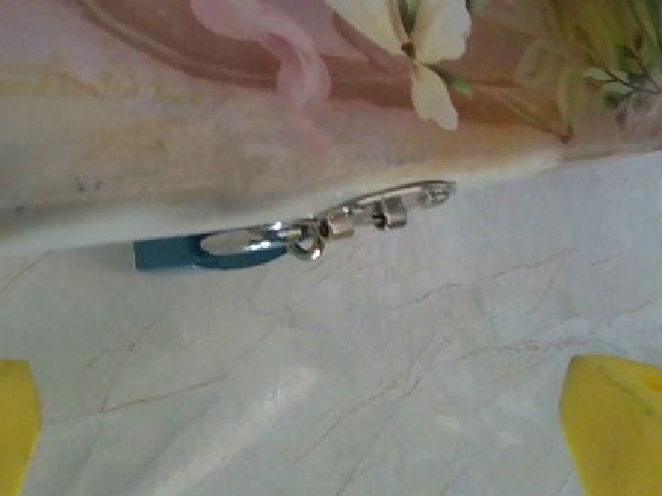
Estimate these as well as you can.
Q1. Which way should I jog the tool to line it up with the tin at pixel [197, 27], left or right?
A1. That's left.

